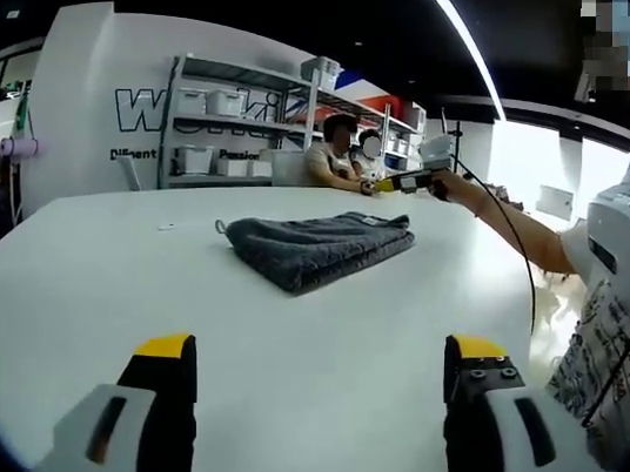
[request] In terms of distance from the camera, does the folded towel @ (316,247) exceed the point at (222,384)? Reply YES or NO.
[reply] YES
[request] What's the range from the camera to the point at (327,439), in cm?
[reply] roughly 11 cm
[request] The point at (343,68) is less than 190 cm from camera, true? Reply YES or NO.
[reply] NO
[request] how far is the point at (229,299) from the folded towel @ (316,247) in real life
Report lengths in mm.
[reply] roughly 129 mm
